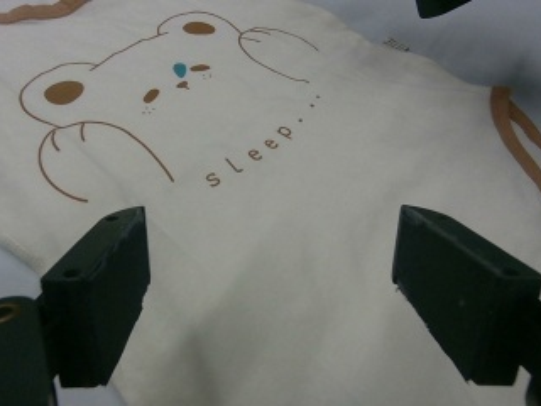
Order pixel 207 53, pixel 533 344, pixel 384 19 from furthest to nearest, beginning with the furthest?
1. pixel 384 19
2. pixel 207 53
3. pixel 533 344

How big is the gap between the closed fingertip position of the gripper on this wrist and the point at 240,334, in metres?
0.057

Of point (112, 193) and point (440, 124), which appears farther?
point (440, 124)

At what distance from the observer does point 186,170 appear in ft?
0.619

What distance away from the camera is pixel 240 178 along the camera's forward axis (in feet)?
0.627

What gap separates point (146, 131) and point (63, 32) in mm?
114

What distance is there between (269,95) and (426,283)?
17.6cm

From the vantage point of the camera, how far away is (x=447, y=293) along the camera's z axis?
8.0 centimetres

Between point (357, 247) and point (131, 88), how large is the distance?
0.161 meters

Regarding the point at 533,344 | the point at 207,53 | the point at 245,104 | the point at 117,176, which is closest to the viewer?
the point at 533,344

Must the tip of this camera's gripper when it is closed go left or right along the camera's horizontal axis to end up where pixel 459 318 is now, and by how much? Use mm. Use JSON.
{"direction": "right", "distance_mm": 36}

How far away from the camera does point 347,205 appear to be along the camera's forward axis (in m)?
0.191

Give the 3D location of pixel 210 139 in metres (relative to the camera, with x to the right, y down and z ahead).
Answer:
(-0.034, -0.036, 0.204)

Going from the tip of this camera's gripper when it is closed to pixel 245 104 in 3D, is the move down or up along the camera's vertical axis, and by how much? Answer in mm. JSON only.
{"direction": "up", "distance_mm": 68}

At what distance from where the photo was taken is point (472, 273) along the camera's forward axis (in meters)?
0.073

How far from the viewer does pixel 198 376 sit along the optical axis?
133mm

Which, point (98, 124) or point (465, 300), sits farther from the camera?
point (98, 124)

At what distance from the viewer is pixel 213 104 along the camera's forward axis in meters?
0.222

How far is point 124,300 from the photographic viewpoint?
7.7 centimetres

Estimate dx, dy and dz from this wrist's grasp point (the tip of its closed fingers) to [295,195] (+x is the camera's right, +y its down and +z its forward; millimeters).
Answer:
(11, -11, 77)

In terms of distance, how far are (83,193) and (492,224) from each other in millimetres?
210

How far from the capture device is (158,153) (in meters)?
0.192

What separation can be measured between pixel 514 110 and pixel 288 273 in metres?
0.217

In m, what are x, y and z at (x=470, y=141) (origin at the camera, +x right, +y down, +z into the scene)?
(0.126, -0.039, 0.242)

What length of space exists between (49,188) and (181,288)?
8.3 cm

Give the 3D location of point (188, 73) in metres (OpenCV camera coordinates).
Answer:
(-0.054, -0.085, 0.235)

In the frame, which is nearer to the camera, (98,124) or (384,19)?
(98,124)
